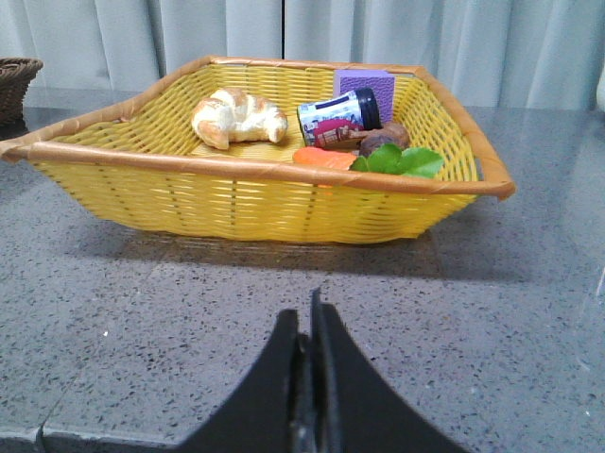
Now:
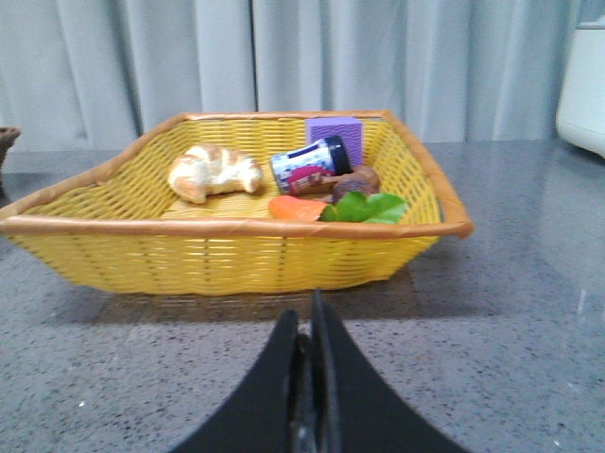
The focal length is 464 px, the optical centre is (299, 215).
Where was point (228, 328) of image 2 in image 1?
[251, 274]
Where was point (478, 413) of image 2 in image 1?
[506, 377]
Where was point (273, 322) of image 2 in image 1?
[296, 272]
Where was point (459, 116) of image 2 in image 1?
[494, 80]
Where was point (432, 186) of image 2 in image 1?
[469, 145]
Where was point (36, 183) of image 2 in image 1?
[57, 117]
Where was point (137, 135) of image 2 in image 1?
[160, 77]
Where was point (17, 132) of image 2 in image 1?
[39, 64]
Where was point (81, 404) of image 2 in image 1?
[105, 334]
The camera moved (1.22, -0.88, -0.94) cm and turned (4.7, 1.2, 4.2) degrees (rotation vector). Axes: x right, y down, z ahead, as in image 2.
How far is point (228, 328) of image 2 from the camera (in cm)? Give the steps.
Same point in image 1: (251, 274)
Lens distortion: small
With the camera's turn undone = (251, 274) rotated by (-4.7, -1.2, -4.2) degrees = (246, 317)
Shift in x = 246 − 228 = 18 px
Pixels from centre = 246 − 299 = -53 px
Depth = (focal length × move right − pixels from centre × move ahead) / shift = (464 × 1.22 − (-53) × (-0.94)) / 18 = (566.08 − 49.82) / 18 = 516.26 / 18 = 28.7 cm
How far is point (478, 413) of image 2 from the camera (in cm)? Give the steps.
Same point in image 1: (506, 377)
Lens distortion: small
With the camera's turn undone = (506, 377) rotated by (-4.7, -1.2, -4.2) degrees = (514, 403)
Shift in x = 514 − 478 = 36 px
Pixels from centre = 514 − 299 = 215 px
Depth = (focal length × move right − pixels from centre × move ahead) / shift = (464 × 1.22 − 215 × (-0.94)) / 36 = (566.08 − (-202.1)) / 36 = 768.18 / 36 = 21.3 cm
